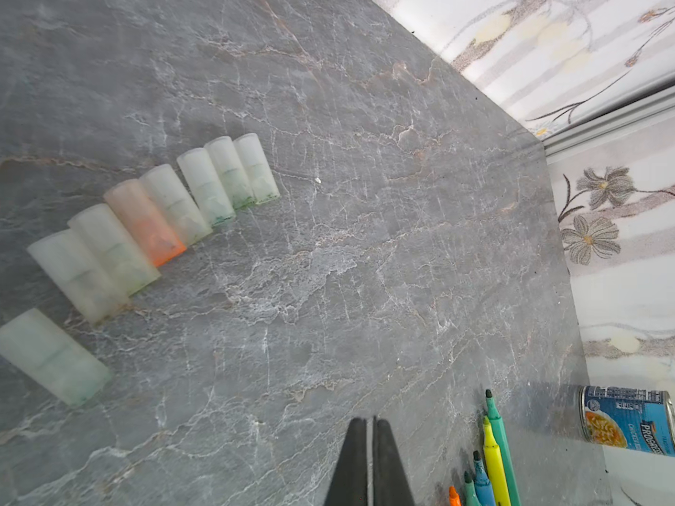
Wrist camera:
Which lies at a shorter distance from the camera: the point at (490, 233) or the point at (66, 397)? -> point at (66, 397)
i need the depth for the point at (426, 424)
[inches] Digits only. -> 10.1
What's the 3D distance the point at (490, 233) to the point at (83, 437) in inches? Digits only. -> 15.8
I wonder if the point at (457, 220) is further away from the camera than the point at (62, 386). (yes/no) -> yes
